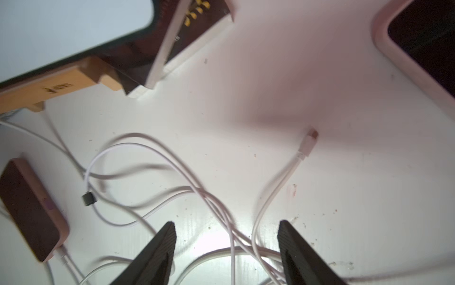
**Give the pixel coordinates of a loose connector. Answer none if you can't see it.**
(309, 141)

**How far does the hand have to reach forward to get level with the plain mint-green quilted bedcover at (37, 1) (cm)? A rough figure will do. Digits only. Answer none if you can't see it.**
none

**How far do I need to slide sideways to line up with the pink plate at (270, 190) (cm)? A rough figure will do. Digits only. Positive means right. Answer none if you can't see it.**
none

